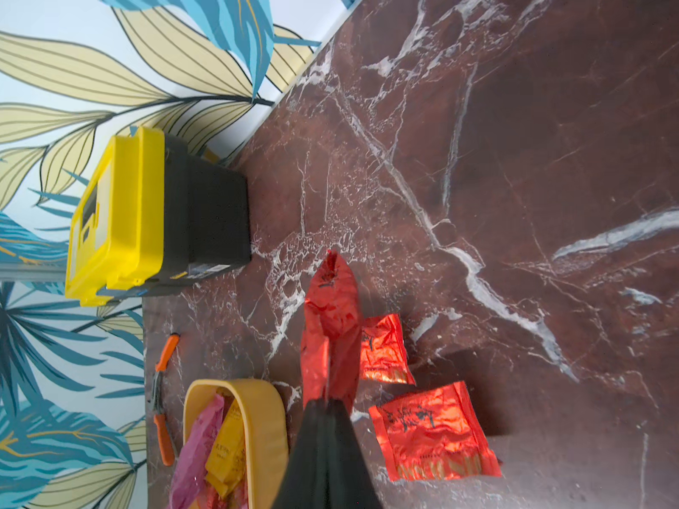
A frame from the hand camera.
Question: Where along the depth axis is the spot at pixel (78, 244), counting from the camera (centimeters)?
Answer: 44 cm

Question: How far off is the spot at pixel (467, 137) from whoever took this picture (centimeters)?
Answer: 25 cm

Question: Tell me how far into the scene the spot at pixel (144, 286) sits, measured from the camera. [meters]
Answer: 0.39 m

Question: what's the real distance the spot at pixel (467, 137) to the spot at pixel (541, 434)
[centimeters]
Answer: 21 cm

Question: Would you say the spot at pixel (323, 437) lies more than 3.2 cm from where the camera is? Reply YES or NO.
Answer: YES

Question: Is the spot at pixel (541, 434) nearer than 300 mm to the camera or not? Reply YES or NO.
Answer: YES

